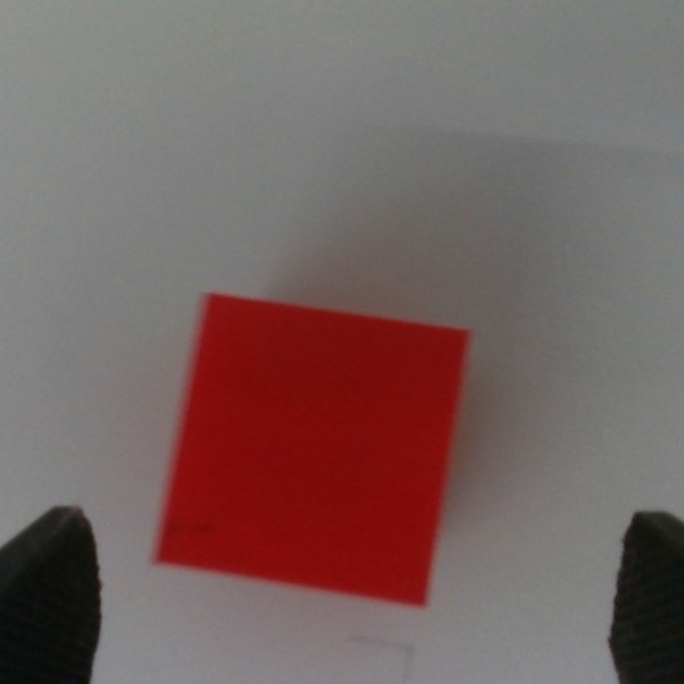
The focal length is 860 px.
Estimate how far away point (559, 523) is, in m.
0.198
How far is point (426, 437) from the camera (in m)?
0.160
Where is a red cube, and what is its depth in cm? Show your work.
Pixel: (312, 458)
Opposite edges: (290, 582), (334, 312)
Apparent size = sqrt((334 - 290)^2 + (582 - 312)^2) = 274 px
True size: about 5.1 cm
Distance from the camera = focal length * true size / apparent size = 860 * 5.1 / 274 = 16.0 cm
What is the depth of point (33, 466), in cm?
20.8
